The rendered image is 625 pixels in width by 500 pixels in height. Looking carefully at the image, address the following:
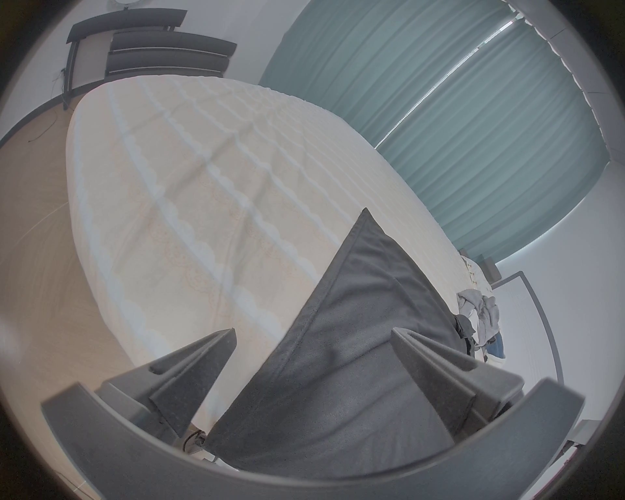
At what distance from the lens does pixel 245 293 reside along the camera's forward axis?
0.137m

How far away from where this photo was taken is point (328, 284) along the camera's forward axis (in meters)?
0.189

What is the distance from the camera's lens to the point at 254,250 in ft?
0.534

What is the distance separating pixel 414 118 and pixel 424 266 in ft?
4.698

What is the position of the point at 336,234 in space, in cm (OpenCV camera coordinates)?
(3.8, -2.4, 25.3)

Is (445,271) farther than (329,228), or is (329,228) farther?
(445,271)

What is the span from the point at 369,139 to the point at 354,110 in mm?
312

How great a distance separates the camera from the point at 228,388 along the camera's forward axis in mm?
94

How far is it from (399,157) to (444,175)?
43.6 cm

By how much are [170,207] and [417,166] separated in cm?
170.5

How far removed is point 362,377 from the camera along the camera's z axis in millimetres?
152

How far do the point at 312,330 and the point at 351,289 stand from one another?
0.253 feet

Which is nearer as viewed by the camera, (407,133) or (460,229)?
(407,133)

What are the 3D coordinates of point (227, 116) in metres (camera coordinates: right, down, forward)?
(-0.166, -0.263, 0.255)

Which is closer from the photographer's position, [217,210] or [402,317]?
[217,210]

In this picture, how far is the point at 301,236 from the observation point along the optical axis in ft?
0.691

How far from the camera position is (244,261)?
15.2 centimetres

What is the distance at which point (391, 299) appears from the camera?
9.55 inches

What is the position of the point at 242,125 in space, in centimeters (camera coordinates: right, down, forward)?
(-13.2, -23.8, 26.4)

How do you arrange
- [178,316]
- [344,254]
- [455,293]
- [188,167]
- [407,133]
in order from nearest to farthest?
[178,316] < [188,167] < [344,254] < [455,293] < [407,133]

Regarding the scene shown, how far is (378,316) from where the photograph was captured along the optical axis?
0.210m

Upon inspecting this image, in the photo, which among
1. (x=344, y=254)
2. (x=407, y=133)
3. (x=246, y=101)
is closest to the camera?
(x=344, y=254)

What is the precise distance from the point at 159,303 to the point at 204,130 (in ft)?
0.836
